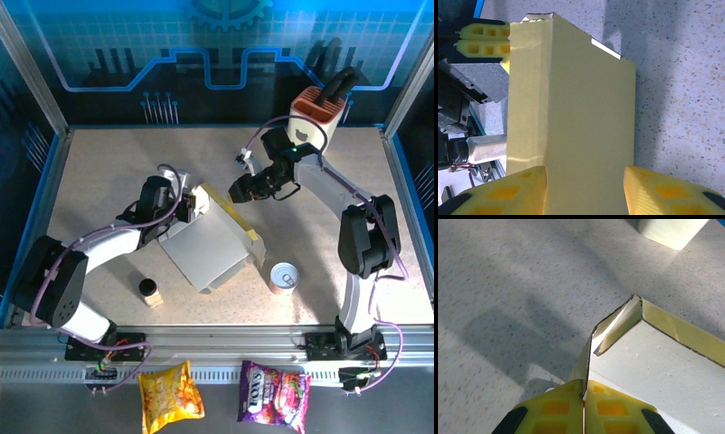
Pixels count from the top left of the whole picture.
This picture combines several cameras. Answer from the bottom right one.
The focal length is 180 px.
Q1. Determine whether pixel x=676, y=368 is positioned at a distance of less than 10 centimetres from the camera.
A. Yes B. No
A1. A

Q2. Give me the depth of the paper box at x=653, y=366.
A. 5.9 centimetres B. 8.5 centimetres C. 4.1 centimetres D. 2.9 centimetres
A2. B

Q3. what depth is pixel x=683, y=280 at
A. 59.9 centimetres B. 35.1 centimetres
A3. B

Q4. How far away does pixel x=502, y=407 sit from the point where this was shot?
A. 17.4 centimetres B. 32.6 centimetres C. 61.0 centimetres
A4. A

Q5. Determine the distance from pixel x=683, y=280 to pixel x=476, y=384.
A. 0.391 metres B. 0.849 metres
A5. A

